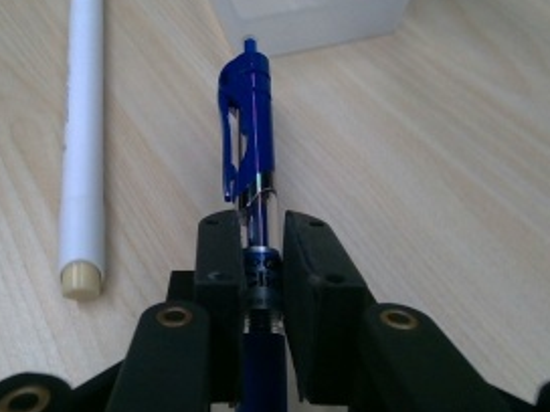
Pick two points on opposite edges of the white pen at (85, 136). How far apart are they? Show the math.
Real size ~ 1.2 cm
Opposite edges: (65, 136), (102, 136)
Size in the image = 102 - 65 = 37 px
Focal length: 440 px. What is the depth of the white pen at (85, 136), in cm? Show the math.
Depth = focal length * real size / size in the image = 440 * 1.2 / 37 = 14.3 cm
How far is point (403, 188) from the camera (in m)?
0.146
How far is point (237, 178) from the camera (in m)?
0.106
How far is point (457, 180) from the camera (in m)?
0.147
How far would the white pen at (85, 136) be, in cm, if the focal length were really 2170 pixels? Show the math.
Depth = focal length * real size / size in the image = 2170 * 1.2 / 37 = 70.4 cm
